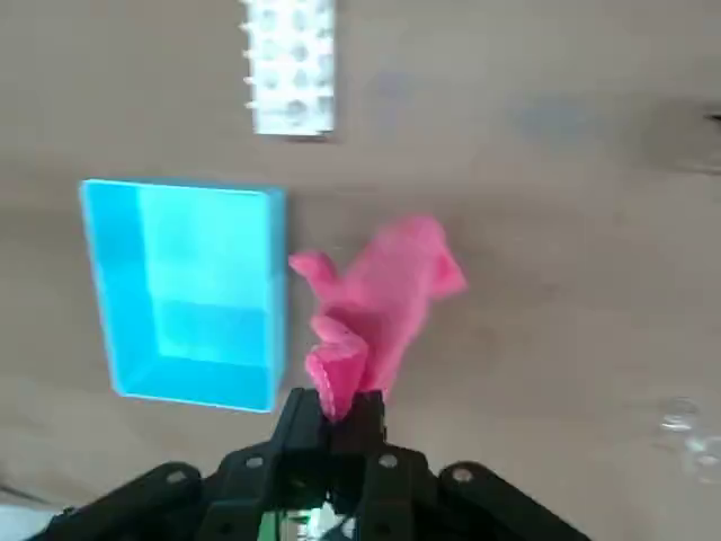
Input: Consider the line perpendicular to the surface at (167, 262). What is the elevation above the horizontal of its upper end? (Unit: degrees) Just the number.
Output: 90
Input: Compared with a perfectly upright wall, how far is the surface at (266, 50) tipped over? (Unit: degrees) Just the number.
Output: 89
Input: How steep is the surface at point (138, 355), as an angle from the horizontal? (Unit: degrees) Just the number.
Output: 85
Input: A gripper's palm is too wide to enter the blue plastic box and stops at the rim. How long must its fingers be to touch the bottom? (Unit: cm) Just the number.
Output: 9.6
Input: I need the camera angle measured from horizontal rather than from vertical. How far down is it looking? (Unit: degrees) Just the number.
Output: 69
